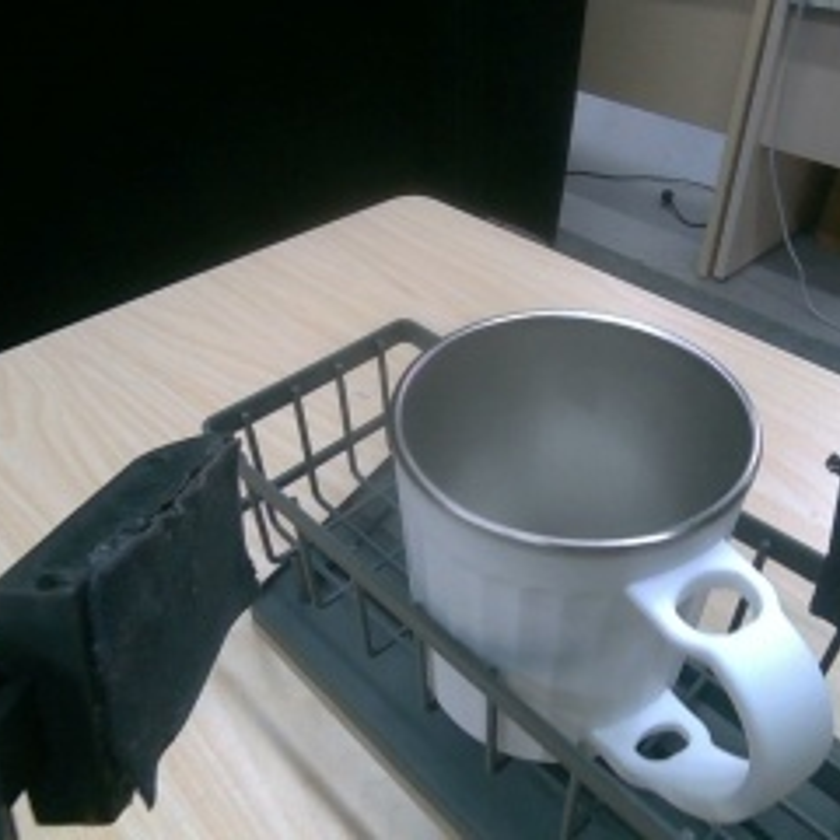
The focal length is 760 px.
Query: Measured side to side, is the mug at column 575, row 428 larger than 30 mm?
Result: yes
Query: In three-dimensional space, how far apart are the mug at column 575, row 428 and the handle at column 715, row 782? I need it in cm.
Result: 10.1 cm
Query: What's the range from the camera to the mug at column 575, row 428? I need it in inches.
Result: 9.0 in
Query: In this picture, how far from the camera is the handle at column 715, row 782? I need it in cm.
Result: 17.0 cm
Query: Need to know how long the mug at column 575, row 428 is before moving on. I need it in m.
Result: 0.126 m
